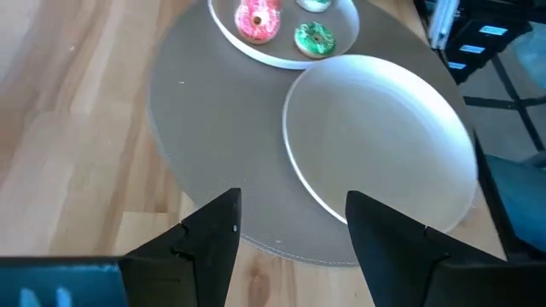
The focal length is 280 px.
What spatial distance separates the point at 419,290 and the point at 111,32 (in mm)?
364

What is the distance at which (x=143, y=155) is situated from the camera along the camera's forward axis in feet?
0.824

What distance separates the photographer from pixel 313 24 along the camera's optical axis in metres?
0.348

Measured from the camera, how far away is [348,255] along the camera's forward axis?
0.249 meters

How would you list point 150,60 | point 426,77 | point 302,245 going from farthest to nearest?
point 426,77
point 150,60
point 302,245

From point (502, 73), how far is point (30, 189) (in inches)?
113.23

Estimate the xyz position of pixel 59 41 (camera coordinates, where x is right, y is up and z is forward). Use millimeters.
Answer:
(-225, 120, 286)

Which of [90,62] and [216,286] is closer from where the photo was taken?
[216,286]

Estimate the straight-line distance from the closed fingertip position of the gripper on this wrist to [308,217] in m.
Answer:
0.153

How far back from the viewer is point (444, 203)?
0.268m

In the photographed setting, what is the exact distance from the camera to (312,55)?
33.3 centimetres

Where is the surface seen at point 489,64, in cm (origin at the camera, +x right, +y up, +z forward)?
(170.4, 73.1, 217.4)

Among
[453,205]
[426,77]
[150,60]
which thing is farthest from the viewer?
[426,77]

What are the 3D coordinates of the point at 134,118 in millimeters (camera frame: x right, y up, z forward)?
(-136, 37, 265)

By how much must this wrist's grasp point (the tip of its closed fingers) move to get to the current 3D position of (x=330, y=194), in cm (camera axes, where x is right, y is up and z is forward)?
(4.1, -1.6, 14.4)

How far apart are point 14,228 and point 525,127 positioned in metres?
2.608

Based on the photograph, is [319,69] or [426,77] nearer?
[319,69]

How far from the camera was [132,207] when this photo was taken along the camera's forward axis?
9.05 inches

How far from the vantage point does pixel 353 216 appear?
0.324ft

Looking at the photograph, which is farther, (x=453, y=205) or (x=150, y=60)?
(x=150, y=60)

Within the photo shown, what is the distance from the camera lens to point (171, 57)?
0.997ft

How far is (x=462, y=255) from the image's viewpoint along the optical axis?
60 millimetres

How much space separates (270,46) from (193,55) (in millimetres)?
93

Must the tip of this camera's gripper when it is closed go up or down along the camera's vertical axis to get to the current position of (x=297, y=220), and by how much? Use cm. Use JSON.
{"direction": "down", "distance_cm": 4.0}

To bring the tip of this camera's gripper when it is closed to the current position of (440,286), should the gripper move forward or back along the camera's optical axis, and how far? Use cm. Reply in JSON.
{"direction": "back", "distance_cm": 5.2}

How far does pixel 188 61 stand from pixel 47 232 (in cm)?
20.5

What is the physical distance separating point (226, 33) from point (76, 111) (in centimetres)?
17.4
